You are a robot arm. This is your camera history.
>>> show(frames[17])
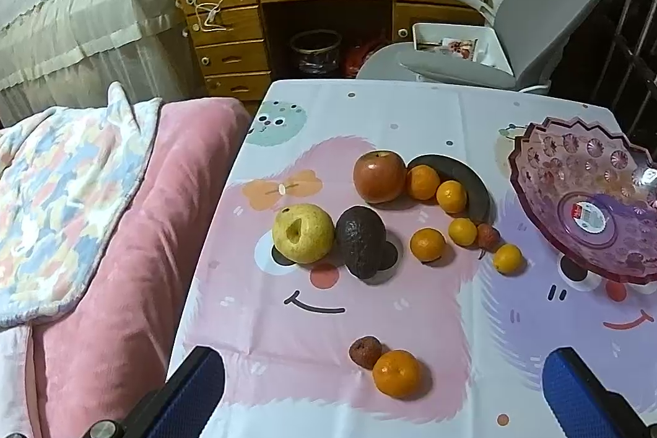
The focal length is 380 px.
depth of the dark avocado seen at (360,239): 41.1 cm.
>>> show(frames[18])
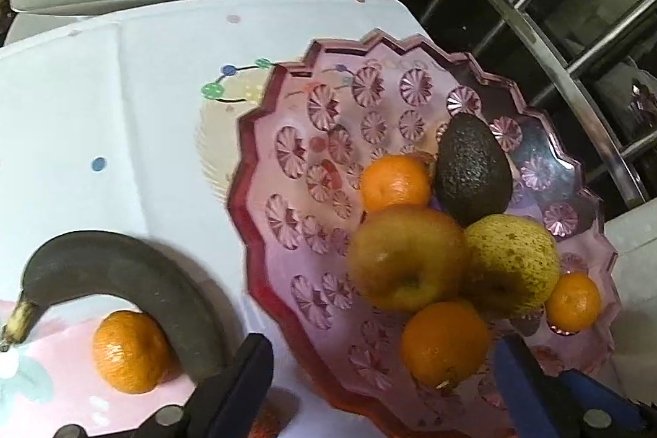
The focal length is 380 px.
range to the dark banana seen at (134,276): 15.9 cm.
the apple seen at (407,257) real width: 6.2 cm.
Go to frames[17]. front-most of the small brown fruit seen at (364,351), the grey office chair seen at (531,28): The small brown fruit.
